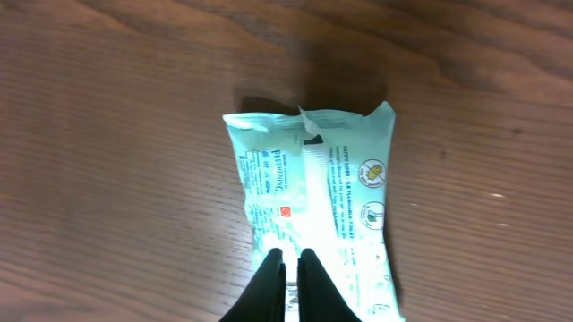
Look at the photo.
1. What's the camera depth reading for pixel (83, 111)?
16.7cm
2. What's the camera depth reading for pixel (11, 55)?
16.4cm
3. What's the camera depth reading for pixel (84, 58)?
16.1cm
4. What's the camera depth reading for pixel (353, 243)?
14.1cm
5. What's the camera depth reading for pixel (66, 64)?
16.3cm
6. What's the camera depth reading for pixel (160, 288)?
18.8cm
7. Taking depth into account, what's the distance between pixel (160, 288) and pixel (83, 111)?
11.9cm
